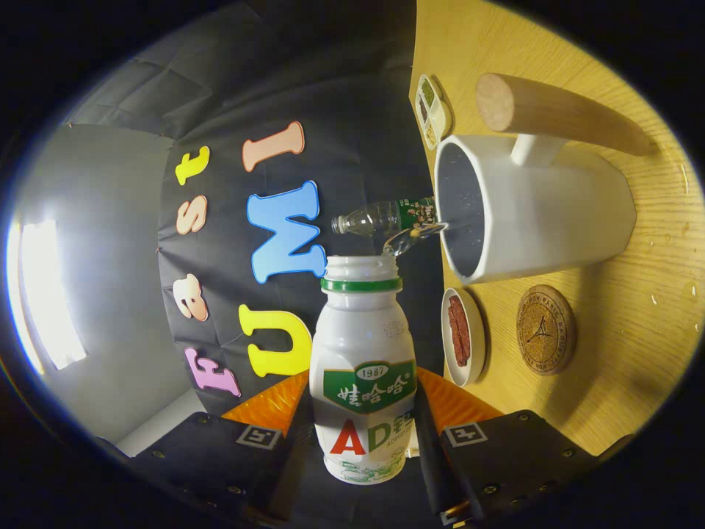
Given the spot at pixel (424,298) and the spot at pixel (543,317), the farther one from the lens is the spot at pixel (424,298).
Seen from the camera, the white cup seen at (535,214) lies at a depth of 6.5cm.
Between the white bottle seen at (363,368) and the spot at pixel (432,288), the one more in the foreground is the white bottle seen at (363,368).
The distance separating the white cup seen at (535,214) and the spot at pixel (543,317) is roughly 12.5cm.
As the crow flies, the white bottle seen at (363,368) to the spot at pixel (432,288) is 64.8cm.
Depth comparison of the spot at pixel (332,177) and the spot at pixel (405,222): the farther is the spot at pixel (332,177).
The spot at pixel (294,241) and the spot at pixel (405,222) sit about 54.3cm from each other.
